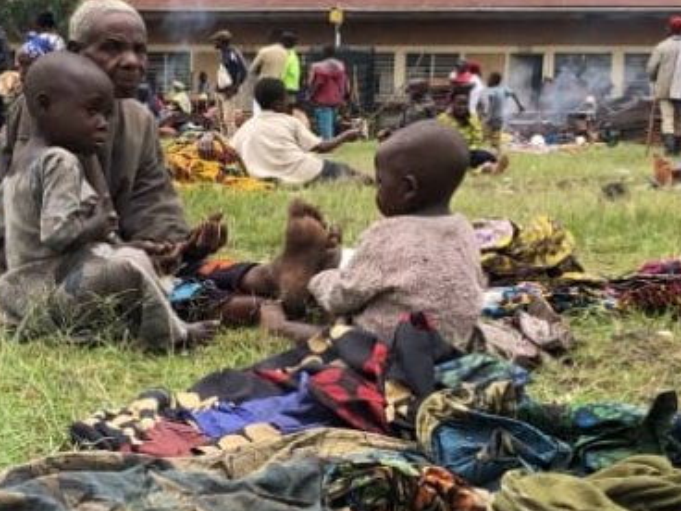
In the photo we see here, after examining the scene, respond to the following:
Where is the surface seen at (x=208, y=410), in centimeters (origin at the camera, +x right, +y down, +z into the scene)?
(-32, 38, 295)

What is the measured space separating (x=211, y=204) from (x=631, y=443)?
511 cm

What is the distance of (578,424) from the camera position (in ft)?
9.13

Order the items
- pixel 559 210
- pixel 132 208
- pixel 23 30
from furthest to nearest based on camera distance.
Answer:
pixel 23 30
pixel 559 210
pixel 132 208

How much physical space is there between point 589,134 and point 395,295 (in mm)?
17506

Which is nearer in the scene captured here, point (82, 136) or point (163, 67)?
point (82, 136)

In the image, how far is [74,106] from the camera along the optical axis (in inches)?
155

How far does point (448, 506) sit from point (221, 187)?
652cm

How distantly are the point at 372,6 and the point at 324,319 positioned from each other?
21077 mm

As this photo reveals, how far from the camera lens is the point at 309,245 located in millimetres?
4353

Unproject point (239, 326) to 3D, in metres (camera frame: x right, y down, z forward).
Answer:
(-0.37, 0.26, 4.41)

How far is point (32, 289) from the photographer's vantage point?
393cm

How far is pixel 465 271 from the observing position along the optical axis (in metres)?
3.65

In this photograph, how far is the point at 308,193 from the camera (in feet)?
28.5

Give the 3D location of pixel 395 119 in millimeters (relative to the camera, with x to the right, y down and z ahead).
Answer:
(885, -2252, 20489)

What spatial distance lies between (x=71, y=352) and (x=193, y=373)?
382 mm

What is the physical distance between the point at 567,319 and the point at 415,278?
1.30 m

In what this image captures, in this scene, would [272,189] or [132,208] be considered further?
[272,189]

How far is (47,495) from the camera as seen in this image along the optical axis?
7.01ft

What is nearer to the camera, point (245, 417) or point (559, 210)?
point (245, 417)

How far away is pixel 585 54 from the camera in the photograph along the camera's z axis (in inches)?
976

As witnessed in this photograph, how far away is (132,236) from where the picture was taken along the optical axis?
16.0ft

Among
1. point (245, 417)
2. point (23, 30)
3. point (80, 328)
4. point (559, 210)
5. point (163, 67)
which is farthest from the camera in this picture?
point (163, 67)
